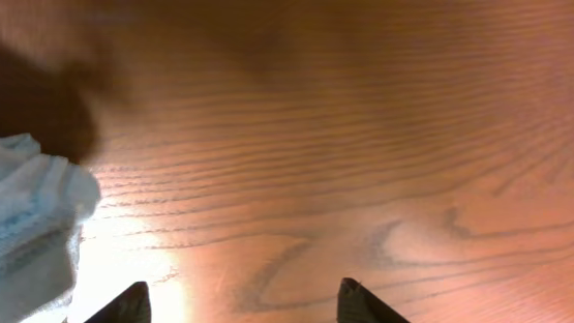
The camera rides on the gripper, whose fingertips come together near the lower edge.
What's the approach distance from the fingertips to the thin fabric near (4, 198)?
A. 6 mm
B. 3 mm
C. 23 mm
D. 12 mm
C
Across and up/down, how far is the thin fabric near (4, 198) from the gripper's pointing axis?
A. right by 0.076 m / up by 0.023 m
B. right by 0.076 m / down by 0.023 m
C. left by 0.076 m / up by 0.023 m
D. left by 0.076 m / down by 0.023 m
C
